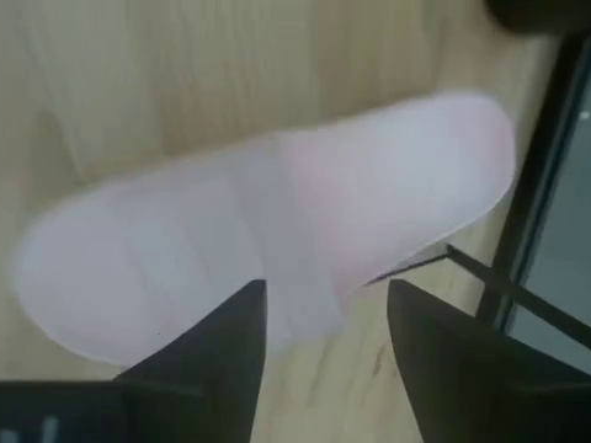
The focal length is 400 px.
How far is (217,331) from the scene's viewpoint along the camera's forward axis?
7.3 cm

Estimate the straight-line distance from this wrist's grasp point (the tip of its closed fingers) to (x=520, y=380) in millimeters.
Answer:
57

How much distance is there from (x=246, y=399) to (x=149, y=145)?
145 mm

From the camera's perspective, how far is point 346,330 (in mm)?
307

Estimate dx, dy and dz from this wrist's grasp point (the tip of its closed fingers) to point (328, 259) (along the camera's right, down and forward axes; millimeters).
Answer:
(6, -1, 89)

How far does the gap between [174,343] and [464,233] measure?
0.303 metres

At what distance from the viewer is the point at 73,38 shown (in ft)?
0.555

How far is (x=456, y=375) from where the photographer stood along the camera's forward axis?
0.234ft

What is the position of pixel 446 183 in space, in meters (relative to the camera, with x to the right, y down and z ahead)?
(0.079, -0.020, 0.210)

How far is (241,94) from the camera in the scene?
0.196 m

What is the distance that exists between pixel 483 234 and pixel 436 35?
16.2 cm

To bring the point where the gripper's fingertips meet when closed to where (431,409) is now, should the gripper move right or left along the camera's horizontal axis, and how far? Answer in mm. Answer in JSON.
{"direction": "right", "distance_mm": 18}

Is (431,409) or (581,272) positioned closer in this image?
(431,409)

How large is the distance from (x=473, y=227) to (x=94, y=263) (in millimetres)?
283

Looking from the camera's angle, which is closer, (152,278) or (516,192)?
(152,278)

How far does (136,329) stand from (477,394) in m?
0.144

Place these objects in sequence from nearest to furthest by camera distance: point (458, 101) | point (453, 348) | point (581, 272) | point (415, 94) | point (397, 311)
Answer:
point (453, 348) < point (397, 311) < point (458, 101) < point (415, 94) < point (581, 272)

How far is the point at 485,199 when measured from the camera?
21.9 cm

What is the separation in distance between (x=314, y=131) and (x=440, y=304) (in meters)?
0.114

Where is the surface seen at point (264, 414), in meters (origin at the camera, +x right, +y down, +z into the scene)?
(-0.024, 0.146, 0.300)

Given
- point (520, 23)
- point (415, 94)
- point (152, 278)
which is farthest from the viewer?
point (520, 23)

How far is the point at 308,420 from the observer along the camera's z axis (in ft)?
1.036

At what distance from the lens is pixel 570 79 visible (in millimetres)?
311

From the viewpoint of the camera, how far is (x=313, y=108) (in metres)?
0.209

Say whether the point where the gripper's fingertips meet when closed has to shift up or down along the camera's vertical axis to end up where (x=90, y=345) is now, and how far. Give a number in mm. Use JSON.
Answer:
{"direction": "down", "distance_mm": 34}

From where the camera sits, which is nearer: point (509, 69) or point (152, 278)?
point (152, 278)

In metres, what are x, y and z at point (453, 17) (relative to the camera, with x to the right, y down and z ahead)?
(0.111, -0.143, 0.279)
